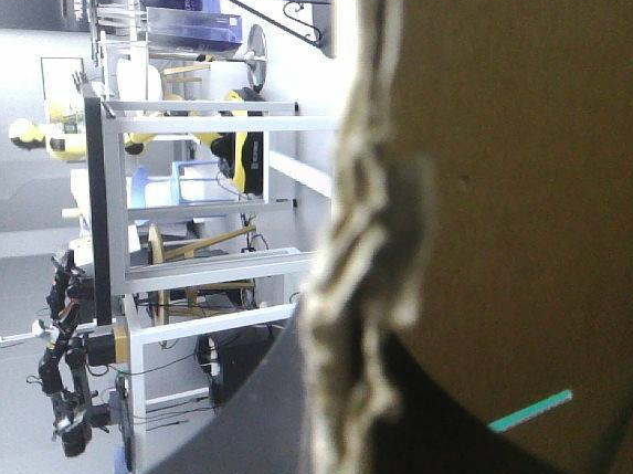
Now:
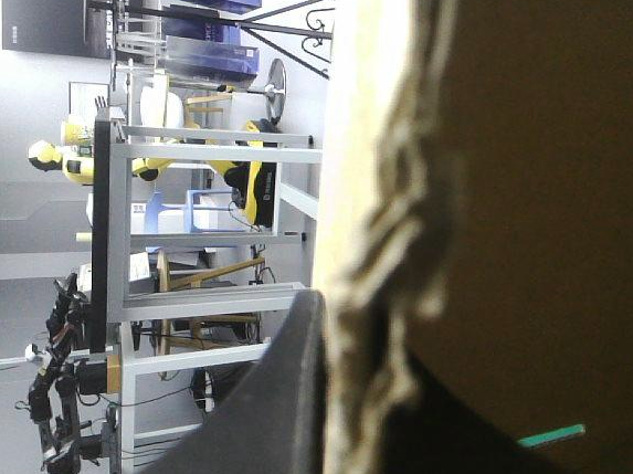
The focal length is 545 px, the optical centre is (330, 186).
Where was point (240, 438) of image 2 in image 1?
on the gripper
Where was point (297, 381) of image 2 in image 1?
on the gripper
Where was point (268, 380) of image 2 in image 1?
on the gripper
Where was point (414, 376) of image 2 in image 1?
on the gripper
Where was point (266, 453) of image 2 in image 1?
on the gripper
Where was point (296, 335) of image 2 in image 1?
on the gripper
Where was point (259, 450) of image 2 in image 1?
on the gripper
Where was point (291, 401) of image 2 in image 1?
on the gripper
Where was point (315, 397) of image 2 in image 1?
on the gripper
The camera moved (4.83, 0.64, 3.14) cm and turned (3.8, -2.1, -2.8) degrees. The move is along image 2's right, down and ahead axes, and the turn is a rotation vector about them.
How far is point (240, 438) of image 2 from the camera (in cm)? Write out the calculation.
In image 1: it moves with the camera, so can't triangulate
Depth ≈ 6.7 cm
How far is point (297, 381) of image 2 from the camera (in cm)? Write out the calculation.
In image 1: it moves with the camera, so can't triangulate
Depth ≈ 8.1 cm
